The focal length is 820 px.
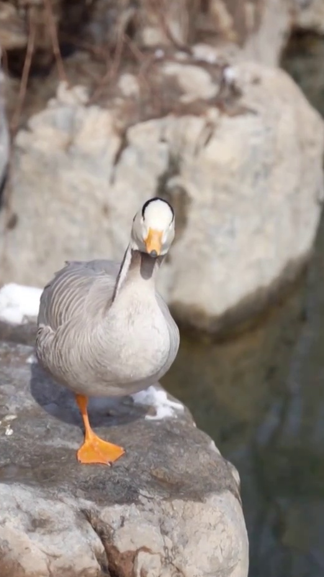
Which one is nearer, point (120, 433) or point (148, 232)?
point (148, 232)

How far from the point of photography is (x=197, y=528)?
90.3 inches

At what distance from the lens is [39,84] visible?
504 centimetres

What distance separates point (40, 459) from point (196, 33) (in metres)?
5.12

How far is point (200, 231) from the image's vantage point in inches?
190

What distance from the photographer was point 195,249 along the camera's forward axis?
487 cm

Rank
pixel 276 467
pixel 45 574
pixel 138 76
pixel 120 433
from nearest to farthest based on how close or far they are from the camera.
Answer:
pixel 45 574, pixel 120 433, pixel 276 467, pixel 138 76

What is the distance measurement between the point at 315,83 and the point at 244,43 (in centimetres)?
269

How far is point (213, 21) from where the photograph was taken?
279 inches

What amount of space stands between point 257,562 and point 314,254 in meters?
2.85

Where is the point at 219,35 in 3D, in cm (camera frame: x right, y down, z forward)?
(50, -221, 713)

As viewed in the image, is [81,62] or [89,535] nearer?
[89,535]

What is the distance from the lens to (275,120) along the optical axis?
499 centimetres

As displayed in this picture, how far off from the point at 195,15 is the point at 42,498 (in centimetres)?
545

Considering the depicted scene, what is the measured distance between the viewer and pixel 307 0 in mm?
11234

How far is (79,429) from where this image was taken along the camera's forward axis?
2.62 m

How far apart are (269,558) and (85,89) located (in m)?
2.92

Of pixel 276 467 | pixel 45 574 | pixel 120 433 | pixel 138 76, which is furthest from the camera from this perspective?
pixel 138 76

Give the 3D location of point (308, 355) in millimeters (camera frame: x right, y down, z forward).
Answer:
(906, 413, 5077)

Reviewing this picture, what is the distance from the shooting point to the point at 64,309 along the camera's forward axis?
8.18ft

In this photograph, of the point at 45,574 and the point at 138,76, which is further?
the point at 138,76

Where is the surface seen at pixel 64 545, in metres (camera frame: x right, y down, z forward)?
(-0.25, 0.65, 2.09)

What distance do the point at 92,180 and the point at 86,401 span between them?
2.41m
